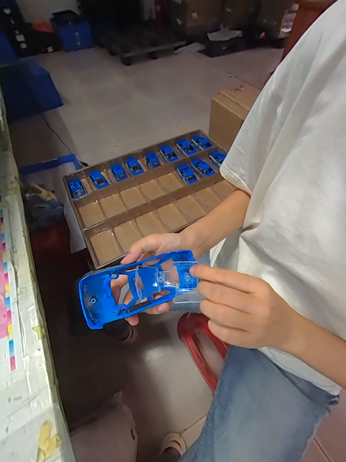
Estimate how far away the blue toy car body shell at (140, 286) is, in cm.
23.7
